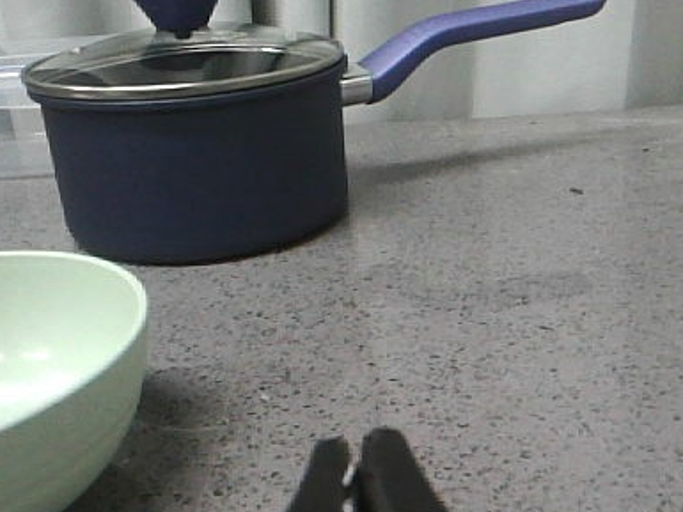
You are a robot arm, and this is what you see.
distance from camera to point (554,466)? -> 26.6 cm.
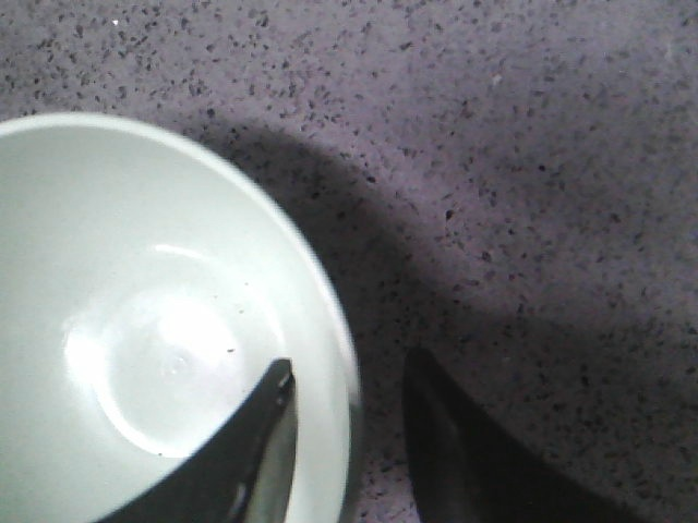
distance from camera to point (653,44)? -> 15.2 cm.
